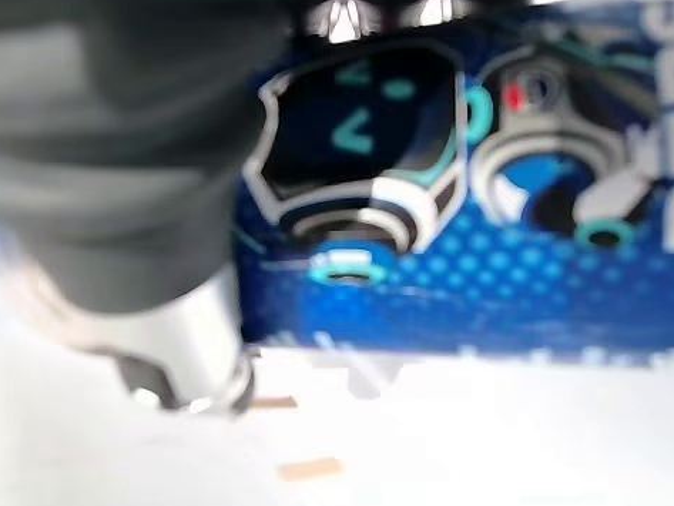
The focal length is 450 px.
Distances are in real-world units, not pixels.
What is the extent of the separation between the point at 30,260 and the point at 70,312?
1.1 cm

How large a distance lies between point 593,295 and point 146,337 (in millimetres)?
75

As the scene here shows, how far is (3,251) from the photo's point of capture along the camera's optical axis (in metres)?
0.08

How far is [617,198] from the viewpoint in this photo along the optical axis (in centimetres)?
7.0

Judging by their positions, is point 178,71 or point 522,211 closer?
point 178,71

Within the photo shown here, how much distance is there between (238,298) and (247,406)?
0.03 meters

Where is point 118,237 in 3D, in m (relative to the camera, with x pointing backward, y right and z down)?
(-0.061, -0.030, -0.002)

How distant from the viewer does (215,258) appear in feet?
0.24

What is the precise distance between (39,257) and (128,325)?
18mm

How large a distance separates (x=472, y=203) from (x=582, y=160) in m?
0.02

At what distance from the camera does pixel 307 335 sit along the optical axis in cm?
9.1

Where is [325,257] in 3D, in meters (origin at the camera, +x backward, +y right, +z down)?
(-0.085, -0.002, 0.001)

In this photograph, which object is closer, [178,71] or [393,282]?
[178,71]

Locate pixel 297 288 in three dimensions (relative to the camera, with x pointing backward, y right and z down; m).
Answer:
(-0.089, -0.008, 0.007)

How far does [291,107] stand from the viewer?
0.09 meters

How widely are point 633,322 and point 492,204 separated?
0.097 feet

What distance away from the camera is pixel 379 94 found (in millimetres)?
92

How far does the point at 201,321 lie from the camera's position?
7.7 cm

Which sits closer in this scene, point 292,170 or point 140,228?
point 140,228

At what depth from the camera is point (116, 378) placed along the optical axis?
0.588 feet

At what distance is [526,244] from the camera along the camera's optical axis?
0.08 metres
